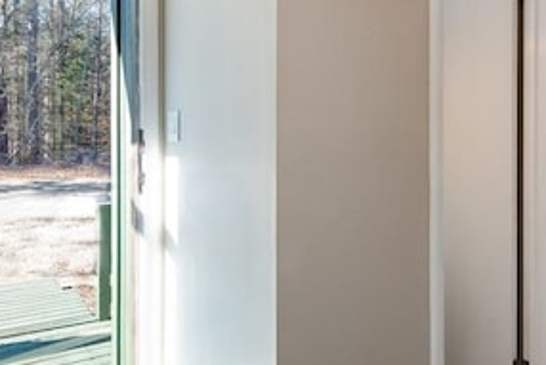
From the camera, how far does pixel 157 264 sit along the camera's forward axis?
237 centimetres

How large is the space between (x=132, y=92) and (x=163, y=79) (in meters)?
0.17

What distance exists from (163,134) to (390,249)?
3.82 feet

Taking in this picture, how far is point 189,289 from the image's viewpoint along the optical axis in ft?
6.85

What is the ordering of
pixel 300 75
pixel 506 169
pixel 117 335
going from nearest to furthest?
pixel 300 75
pixel 506 169
pixel 117 335

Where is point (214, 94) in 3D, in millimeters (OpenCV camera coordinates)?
(-194, -307, 1784)

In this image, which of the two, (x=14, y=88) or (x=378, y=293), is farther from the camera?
(x=14, y=88)

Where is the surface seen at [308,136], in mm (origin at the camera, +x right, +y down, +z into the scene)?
(105, -134, 1465)

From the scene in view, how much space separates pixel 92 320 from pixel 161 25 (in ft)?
6.20

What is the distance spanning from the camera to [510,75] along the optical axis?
6.90 feet

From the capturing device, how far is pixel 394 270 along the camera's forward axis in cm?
165

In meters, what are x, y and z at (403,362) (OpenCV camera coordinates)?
(0.43, 0.57, 1.69)

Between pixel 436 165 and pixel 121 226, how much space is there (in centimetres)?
148

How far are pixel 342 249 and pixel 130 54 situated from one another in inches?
55.0

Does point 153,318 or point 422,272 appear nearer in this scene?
point 422,272

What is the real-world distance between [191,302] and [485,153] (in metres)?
1.42

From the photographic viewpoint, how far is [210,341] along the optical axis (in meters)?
1.90

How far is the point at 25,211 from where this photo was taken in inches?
101

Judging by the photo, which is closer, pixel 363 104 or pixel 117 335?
pixel 363 104

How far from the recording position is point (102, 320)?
324 centimetres

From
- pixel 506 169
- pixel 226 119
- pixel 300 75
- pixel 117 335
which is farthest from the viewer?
pixel 117 335

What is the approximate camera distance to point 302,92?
1.44 m

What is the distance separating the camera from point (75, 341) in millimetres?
3202
